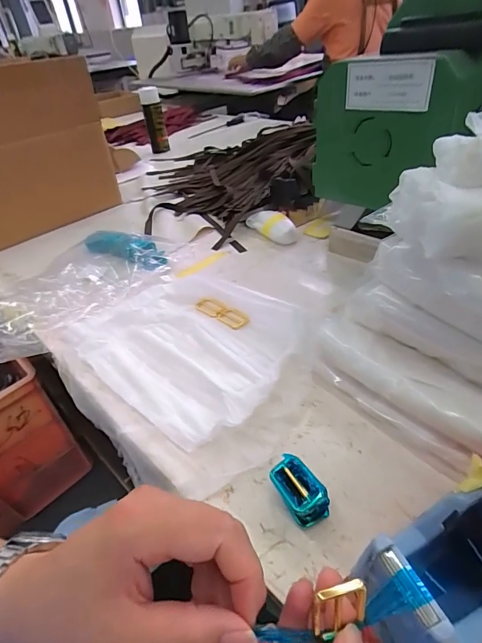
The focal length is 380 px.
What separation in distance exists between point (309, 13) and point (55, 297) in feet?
5.04

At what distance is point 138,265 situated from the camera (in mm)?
641

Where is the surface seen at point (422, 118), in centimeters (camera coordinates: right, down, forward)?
(17.1, -19.1, 35.4)

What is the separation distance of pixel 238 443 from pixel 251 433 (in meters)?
0.02

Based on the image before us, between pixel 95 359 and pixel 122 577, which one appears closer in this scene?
pixel 122 577

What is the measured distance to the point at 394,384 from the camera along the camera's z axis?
37.1 centimetres

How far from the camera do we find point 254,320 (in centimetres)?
53.9

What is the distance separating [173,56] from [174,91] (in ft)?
0.56

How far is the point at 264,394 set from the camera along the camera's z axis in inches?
16.28

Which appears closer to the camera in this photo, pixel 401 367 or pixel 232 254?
pixel 401 367

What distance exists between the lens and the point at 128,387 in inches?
18.40

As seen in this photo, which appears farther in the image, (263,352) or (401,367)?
(263,352)

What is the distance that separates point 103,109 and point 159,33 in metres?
0.92

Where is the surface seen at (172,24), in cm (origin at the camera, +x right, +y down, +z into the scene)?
(-35.3, -153.0, 193.7)

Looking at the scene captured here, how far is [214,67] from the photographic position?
2064mm

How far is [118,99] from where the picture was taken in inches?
75.71

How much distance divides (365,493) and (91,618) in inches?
9.76

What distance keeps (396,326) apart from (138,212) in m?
0.75

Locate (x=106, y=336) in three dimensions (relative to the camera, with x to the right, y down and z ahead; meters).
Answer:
(-0.191, 0.022, 0.533)

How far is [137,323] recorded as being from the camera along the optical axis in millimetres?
557

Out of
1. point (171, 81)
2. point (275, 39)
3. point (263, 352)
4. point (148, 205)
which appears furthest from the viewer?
point (171, 81)

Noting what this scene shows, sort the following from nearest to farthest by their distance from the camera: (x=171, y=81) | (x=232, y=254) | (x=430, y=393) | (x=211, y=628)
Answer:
(x=211, y=628) → (x=430, y=393) → (x=232, y=254) → (x=171, y=81)

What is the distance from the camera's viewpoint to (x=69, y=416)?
3.685 feet
